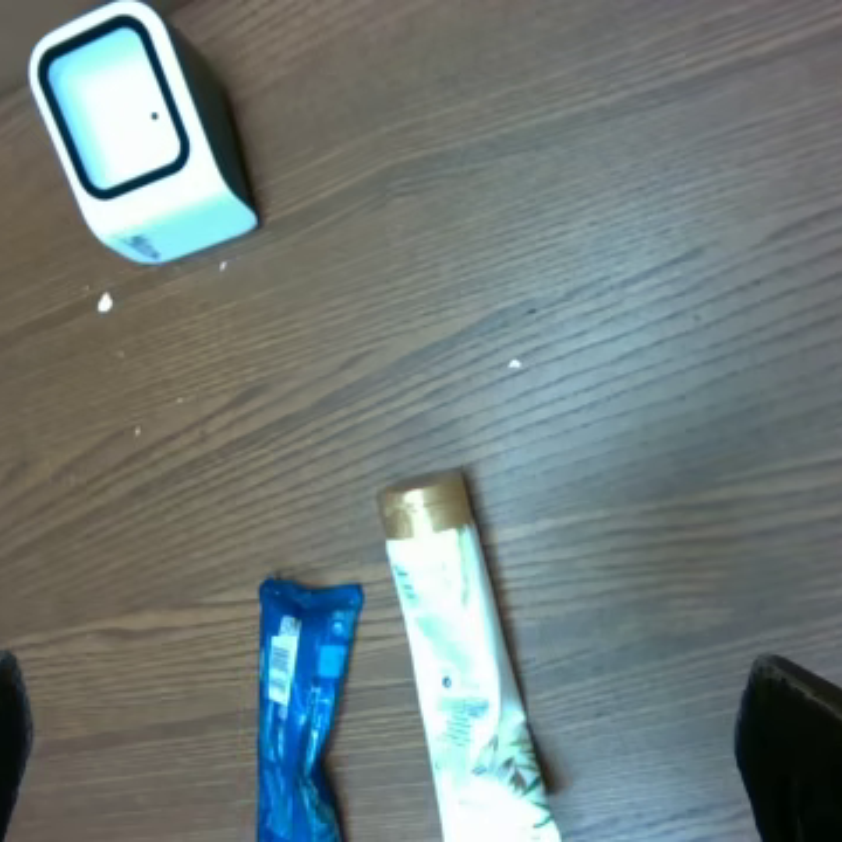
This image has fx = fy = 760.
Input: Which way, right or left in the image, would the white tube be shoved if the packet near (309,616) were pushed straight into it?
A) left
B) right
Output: B
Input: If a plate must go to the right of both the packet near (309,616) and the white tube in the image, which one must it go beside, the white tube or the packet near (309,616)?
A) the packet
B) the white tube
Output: B
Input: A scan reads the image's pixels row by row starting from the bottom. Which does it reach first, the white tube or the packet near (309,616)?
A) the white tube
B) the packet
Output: A
